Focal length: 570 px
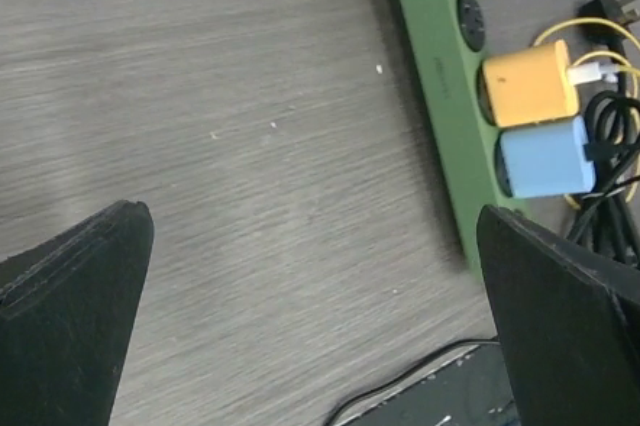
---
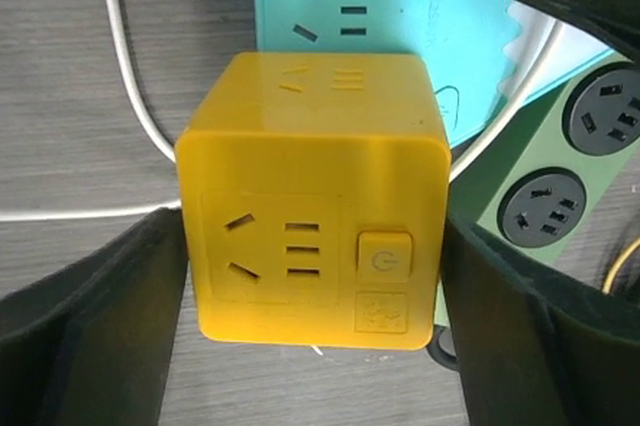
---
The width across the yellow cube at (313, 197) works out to 0.058 m.
